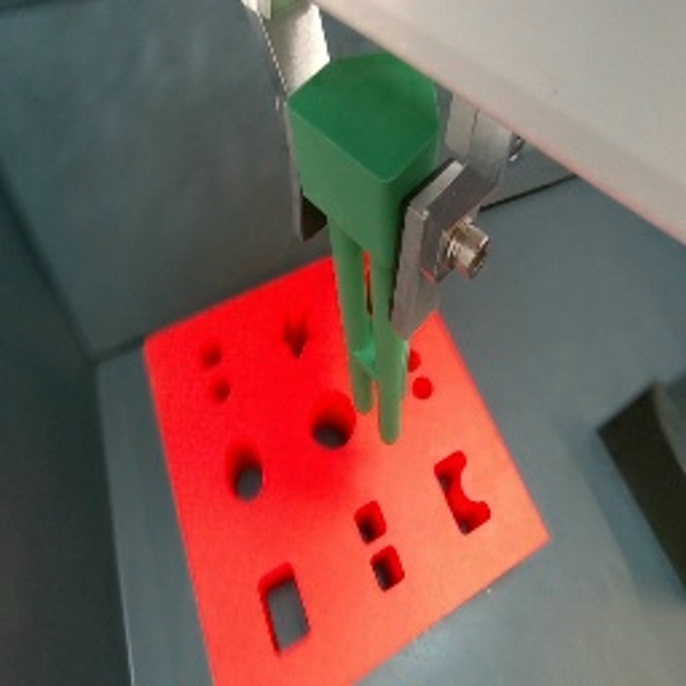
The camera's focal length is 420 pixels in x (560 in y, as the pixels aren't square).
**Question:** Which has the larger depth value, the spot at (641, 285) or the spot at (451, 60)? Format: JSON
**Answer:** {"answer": "spot at (641, 285)"}

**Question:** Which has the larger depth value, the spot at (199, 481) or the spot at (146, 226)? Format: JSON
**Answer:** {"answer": "spot at (146, 226)"}

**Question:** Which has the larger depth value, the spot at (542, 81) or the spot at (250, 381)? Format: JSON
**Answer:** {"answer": "spot at (250, 381)"}

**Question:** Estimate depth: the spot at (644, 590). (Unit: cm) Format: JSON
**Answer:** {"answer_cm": 32.7}

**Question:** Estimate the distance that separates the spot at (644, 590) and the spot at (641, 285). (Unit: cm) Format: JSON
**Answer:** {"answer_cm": 24.1}

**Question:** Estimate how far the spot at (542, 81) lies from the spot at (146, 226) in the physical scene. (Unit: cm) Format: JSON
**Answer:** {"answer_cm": 36.3}

